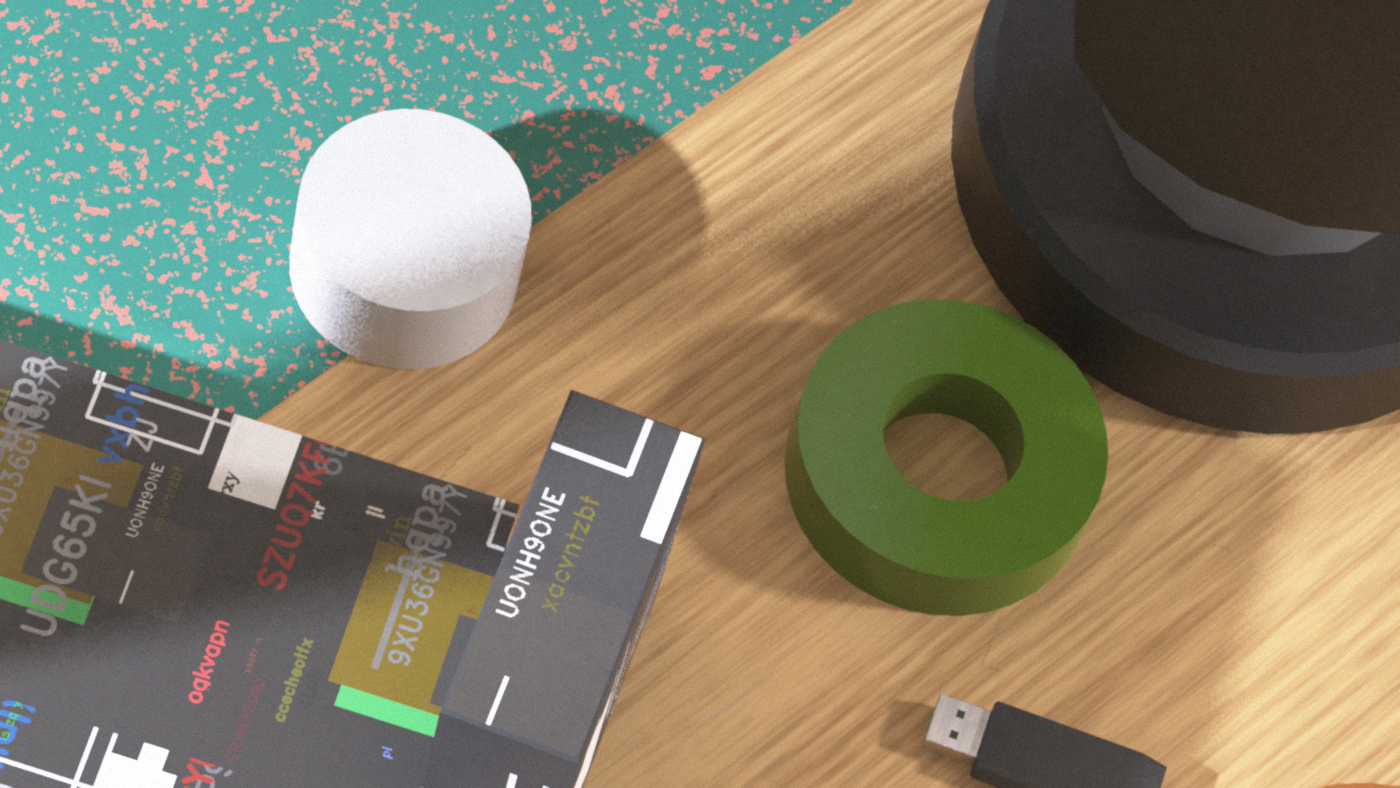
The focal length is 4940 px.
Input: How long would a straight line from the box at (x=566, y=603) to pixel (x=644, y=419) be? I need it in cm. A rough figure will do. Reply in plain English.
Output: ~5 centimetres
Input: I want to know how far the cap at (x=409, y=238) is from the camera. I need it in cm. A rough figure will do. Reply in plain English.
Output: Roughly 109 centimetres from the viewpoint.
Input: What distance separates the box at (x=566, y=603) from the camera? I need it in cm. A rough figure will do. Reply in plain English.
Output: Maybe 100 centimetres.
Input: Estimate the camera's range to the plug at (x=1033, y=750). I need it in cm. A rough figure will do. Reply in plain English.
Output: That's 108 centimetres.
